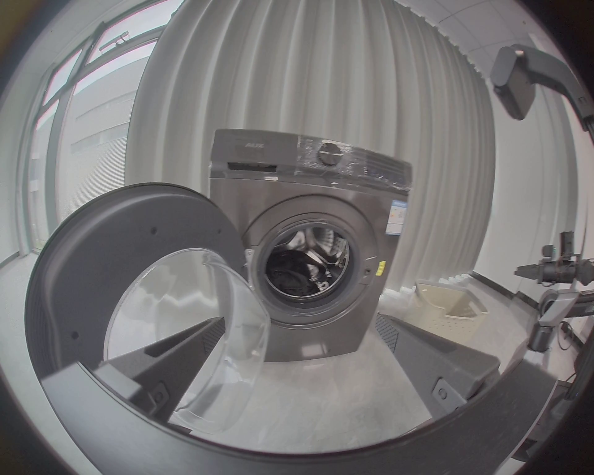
Which sits further from the lens, the drum located at (323, 240) or the surface at (349, 257)? Format: JSON
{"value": "drum located at (323, 240)"}
What distance is the surface at (363, 219) from the camera at in mm? Format: JSON
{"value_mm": 446}
How far back is the surface at (402, 220) relative to the surface at (278, 192), as seen by the camera in mm? Format: JSON
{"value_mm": 78}
distance from camera to the surface at (261, 199) in mm? Format: JSON
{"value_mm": 387}
If you measured straight from the surface at (261, 199) to the drum located at (323, 240) with a ruler, what would you get in mm? Format: JSON
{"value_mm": 463}
What's the camera's distance to the surface at (316, 379) in mm? Format: JSON
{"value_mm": 522}
How far away does the surface at (363, 313) sit from the point where this was shot in mm? Format: JSON
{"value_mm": 562}
